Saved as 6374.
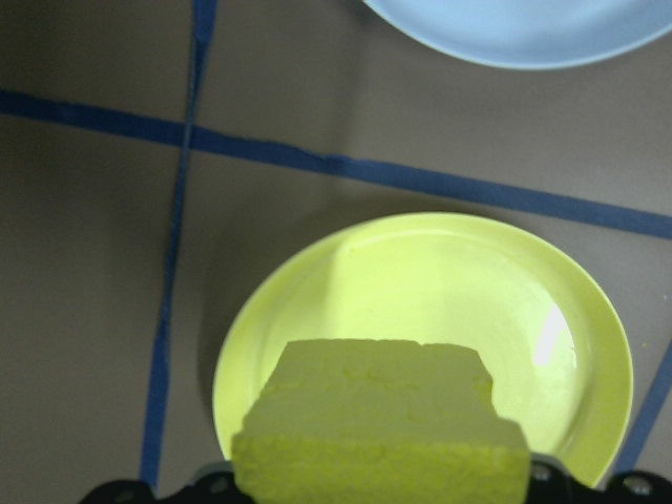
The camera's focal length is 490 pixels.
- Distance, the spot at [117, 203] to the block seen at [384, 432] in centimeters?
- 16.8 cm
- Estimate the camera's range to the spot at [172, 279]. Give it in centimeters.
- 22.7 cm
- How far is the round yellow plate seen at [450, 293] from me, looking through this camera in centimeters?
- 22.5 cm
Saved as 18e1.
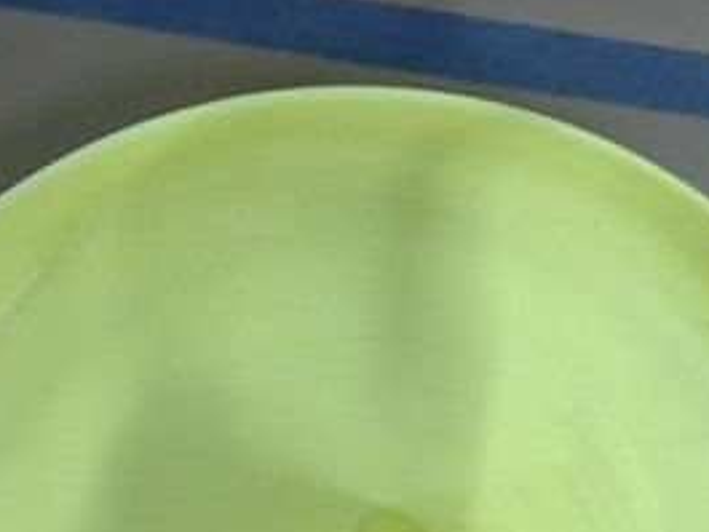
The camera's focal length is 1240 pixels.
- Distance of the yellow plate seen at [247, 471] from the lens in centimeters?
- 21.8 cm
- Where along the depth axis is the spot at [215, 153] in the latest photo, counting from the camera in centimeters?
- 20.5 cm
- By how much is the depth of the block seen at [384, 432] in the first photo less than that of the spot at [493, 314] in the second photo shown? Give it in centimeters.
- 10.9 cm
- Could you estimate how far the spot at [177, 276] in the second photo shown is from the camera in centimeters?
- 21.2 cm
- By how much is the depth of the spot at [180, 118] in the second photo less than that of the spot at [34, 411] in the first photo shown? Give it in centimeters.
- 4.7 cm
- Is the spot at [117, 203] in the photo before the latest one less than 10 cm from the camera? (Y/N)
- N
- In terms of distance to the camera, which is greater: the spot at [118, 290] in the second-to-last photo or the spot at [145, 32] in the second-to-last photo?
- the spot at [118, 290] in the second-to-last photo
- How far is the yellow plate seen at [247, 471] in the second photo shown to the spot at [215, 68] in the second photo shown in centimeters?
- 7.0 cm
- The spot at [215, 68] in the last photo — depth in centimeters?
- 21.1 cm
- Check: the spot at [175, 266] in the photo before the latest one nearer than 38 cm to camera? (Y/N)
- Y
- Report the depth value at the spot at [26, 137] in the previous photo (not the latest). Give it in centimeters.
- 20.8 cm
